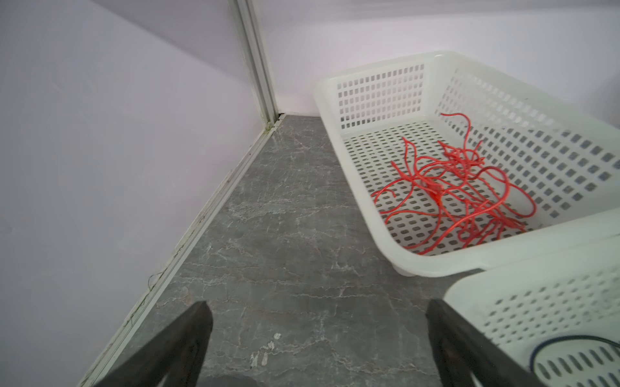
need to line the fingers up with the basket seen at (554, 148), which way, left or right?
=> right
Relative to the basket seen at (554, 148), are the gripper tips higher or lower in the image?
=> lower
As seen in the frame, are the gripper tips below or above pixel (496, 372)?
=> above
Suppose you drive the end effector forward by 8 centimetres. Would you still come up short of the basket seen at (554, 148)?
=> yes
